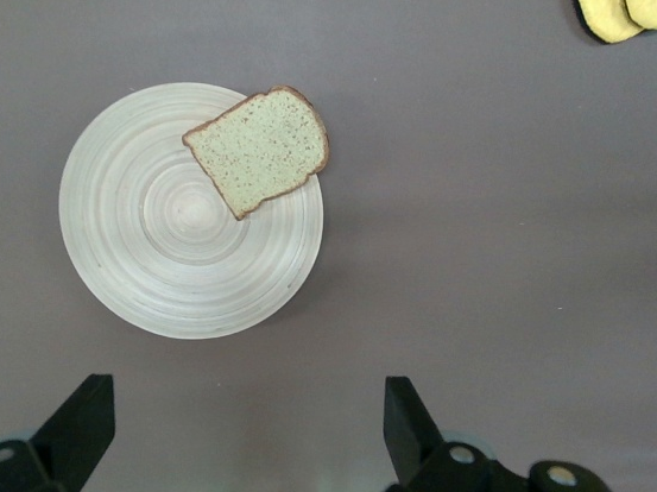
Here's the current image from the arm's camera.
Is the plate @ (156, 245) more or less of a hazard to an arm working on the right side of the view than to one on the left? Less.
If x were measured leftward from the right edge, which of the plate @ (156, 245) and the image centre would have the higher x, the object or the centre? The object.
